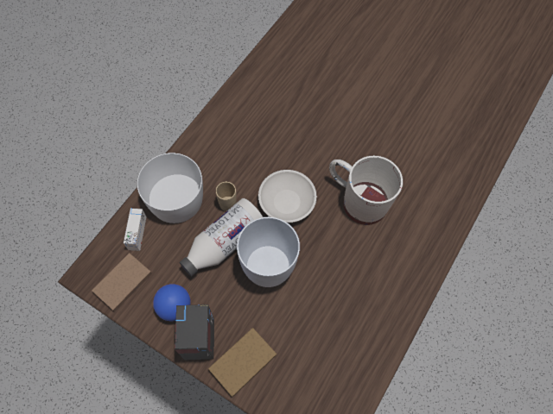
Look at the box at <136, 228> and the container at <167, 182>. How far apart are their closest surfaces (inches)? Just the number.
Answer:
0.4
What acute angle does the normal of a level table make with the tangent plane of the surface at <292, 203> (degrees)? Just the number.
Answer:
90
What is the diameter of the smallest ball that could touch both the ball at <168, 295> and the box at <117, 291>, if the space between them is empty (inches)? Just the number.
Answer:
1.6
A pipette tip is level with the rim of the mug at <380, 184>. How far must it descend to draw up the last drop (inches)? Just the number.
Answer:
3.7
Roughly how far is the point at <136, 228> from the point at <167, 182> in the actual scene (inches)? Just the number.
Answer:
4.4
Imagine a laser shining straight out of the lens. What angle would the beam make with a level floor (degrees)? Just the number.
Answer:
66
